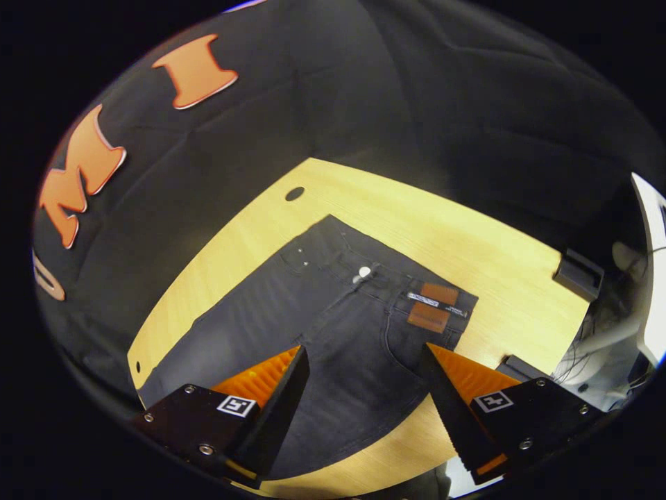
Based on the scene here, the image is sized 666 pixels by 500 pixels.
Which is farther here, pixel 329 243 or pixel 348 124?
pixel 348 124

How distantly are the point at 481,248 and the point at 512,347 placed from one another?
153 millimetres

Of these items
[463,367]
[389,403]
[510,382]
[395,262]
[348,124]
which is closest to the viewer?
[510,382]

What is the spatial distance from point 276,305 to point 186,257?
424 mm

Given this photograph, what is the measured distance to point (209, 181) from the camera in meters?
0.478

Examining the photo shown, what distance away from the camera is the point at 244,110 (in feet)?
1.335

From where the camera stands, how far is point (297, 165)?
2.046 ft

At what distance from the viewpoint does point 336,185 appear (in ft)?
1.587

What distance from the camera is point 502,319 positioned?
7.10 inches

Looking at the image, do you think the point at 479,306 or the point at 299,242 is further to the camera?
the point at 299,242

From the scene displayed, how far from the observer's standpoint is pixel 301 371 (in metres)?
0.120

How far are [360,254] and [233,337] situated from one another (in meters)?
0.257

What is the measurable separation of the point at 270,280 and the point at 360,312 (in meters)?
0.179

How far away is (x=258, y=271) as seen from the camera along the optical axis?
1.294 ft

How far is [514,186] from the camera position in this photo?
0.491 m

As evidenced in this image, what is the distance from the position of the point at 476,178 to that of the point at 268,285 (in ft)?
2.186

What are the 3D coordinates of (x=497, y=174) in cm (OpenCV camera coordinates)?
(48.4, -26.7, 50.0)

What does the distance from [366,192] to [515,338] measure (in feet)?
1.251

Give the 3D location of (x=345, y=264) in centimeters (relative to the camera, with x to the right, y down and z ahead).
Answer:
(1.7, 2.4, 31.6)

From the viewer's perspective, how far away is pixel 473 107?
376 mm

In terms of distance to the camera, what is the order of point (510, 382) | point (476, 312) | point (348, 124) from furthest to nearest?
point (348, 124)
point (476, 312)
point (510, 382)

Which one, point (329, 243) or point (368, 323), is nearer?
point (368, 323)

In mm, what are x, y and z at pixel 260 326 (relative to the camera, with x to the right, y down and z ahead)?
(-114, 130, 312)
